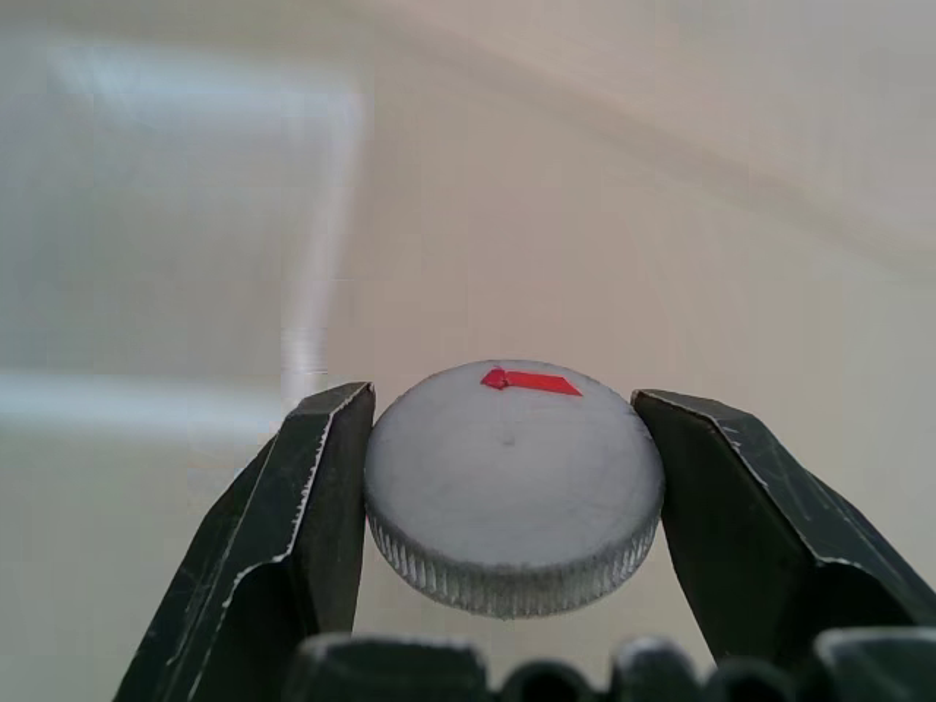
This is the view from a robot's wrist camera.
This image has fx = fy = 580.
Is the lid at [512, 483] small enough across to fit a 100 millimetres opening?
yes

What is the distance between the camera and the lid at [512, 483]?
80 millimetres

